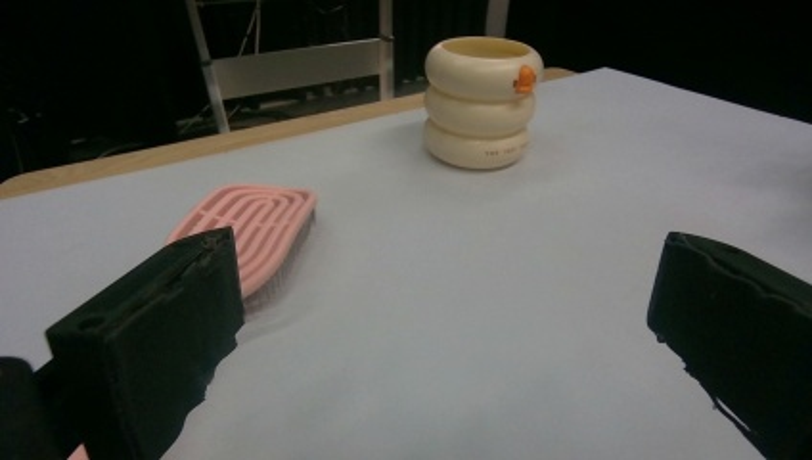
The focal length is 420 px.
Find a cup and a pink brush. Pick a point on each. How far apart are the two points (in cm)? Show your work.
Cup: at (483, 69), depth ~ 33.3 cm
Pink brush: at (269, 213), depth ~ 27.2 cm
Offset in the image plane ~ 19.2 cm
Depth offset = 33.3 - 27.2 = 6.1 cm
Total distance = sqrt(offset in the image plane**2 + depth offset**2) = sqrt(19.2**2 + 6.1**2) = 20.1 cm
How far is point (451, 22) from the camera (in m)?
2.279
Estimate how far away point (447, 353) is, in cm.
22.3
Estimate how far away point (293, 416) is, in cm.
19.4
